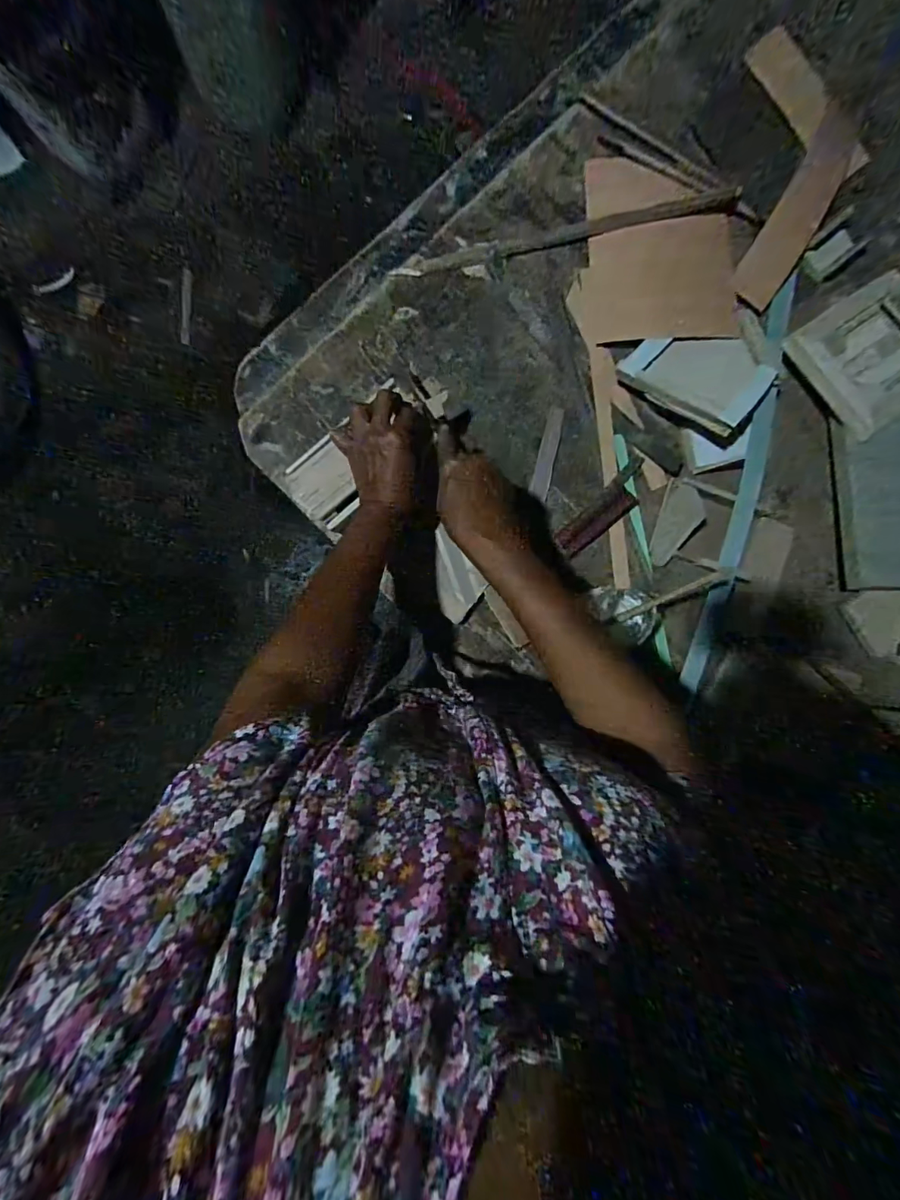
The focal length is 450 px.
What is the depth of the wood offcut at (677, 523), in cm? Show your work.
Edge pixels: (687, 482), (659, 567)
Physical size: about 10.4 cm
Size in pixels = sqrt((687 - 659)^2 + (567 - 482)^2) = 89 px
Depth = focal length * physical size / size in pixels = 450 * 10.4 / 89 = 52.6 cm
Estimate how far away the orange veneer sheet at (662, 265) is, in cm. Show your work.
Edge pixels: (622, 159), (622, 342)
Physical size: about 21.9 cm
Size in pixels = 342 - 159 = 183 px
Depth = focal length * physical size / size in pixels = 450 * 21.9 / 183 = 53.9 cm
